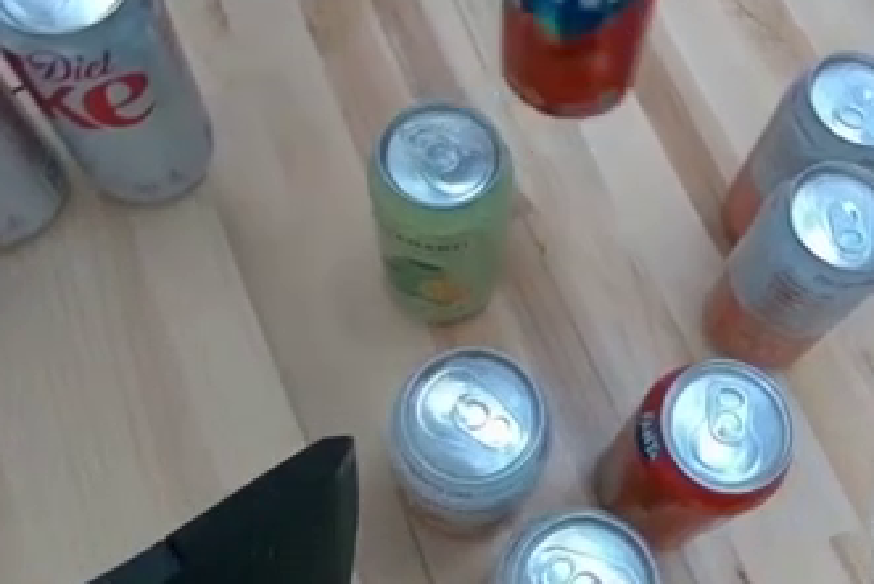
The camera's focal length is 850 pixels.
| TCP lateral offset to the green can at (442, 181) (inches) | 2 to the left |
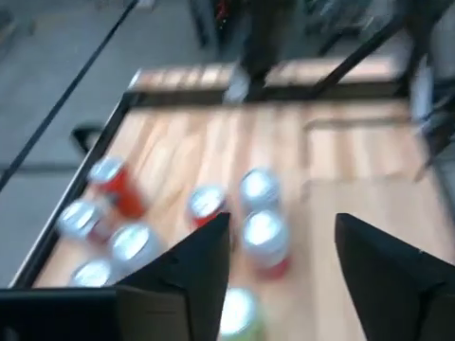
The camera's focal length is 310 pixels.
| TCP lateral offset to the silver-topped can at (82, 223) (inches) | 11 to the left |
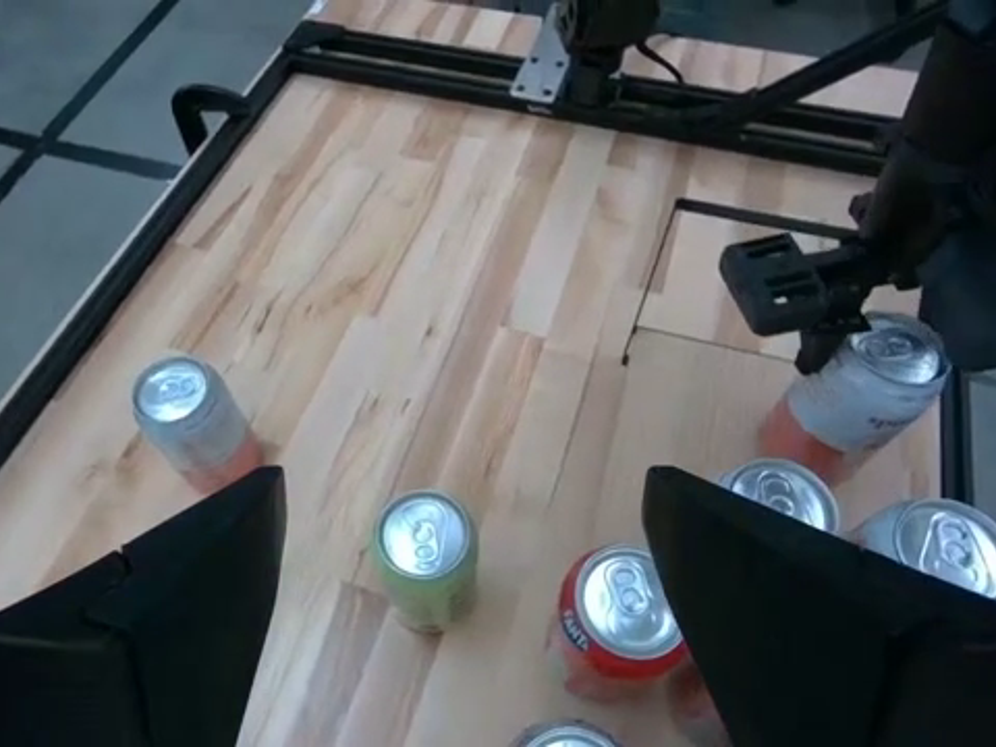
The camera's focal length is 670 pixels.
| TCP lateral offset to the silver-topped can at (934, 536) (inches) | 10 to the right |
